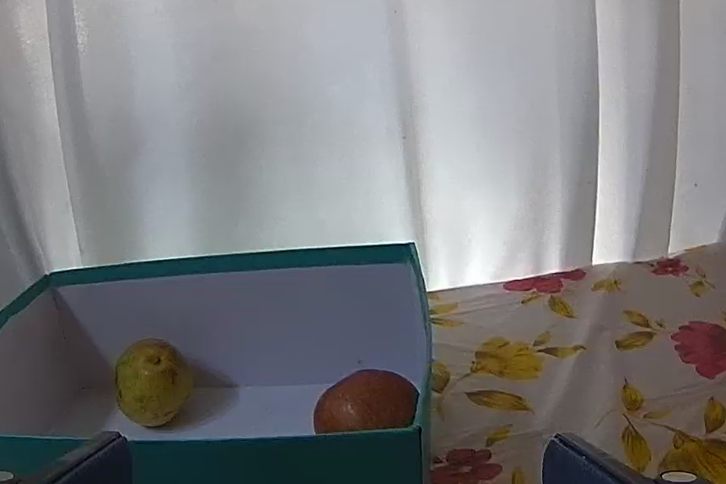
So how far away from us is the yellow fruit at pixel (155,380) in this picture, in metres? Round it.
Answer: 0.42 m from the camera.
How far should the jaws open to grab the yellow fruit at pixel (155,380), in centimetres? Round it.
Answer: My estimate is 6 cm.
